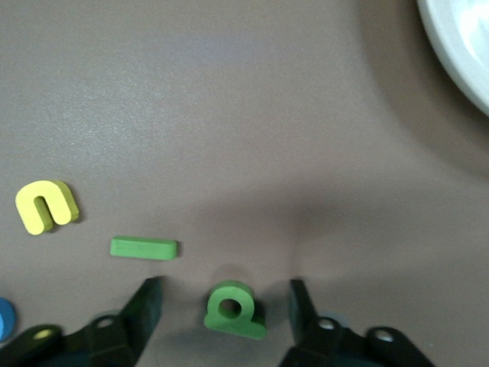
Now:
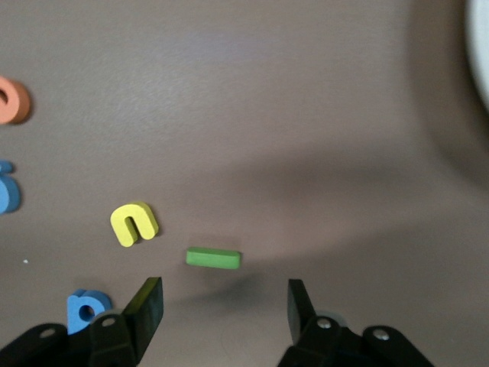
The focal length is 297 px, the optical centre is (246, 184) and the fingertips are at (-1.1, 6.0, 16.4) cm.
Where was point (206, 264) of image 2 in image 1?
[134, 255]
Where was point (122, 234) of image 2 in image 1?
[30, 218]
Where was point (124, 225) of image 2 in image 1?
[34, 206]
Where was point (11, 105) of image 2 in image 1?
out of view
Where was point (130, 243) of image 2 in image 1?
[39, 230]
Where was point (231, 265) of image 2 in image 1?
[166, 256]
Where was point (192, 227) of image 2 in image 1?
[122, 212]
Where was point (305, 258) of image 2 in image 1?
[256, 247]
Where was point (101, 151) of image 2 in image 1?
[17, 121]
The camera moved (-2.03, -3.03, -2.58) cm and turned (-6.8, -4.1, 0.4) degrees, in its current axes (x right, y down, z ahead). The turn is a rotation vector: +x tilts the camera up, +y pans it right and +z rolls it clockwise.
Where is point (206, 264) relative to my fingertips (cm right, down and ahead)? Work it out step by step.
Match in image 1: (134, 255)
Lens distortion: small
Corrected for the turn = (134, 255) rotated by (6.8, 4.1, -0.4) degrees = (160, 218)
Disparity in x = 160 - 206 = -46 px
Pixels from centre = 160 - 246 = -86 px
Depth = (focal length * move right - pixels from centre * move ahead) / disparity = (297 * (-2.03) - (-86) * (-2.58)) / (-46) = (-602.91 - 221.88) / (-46) = -824.79 / (-46) = 17.9 cm
Right of the camera = (x - centre x) * depth / focal length = (206 - 246) * 17.9 / 297 = -2.4 cm
Down from the camera = (y - centre y) * depth / focal length = (264 - 184) * 17.9 / 297 = 4.8 cm
From the fingertips = (right, down, depth) - fingertips = (-2.4, 4.8, 17.9) - (-1.1, 6.0, 16.4) = (-1.3, -1.2, 1.5) cm
Between the fingers? no
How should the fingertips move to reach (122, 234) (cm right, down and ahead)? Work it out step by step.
Match in image 1: (30, 218)
Lens distortion: small
Corrected for the turn = (30, 218) rotated by (6.8, 4.1, -0.4) degrees = (62, 183)
Disparity in x = 62 - 122 = -60 px
Pixels from centre = 62 - 246 = -184 px
Depth = (focal length * move right - pixels from centre * move ahead) / disparity = (297 * (-2.03) - (-184) * (-2.58)) / (-60) = (-602.91 - 474.72) / (-60) = -1077.63 / (-60) = 18.0 cm
Right of the camera = (x - centre x) * depth / focal length = (122 - 246) * 18.0 / 297 = -7.5 cm
Down from the camera = (y - centre y) * depth / focal length = (234 - 184) * 18.0 / 297 = 3.0 cm
From the fingertips = (right, down, depth) - fingertips = (-7.5, 3.0, 18.0) - (-1.1, 6.0, 16.4) = (-6.4, -3.0, 1.6) cm
Between the fingers? no
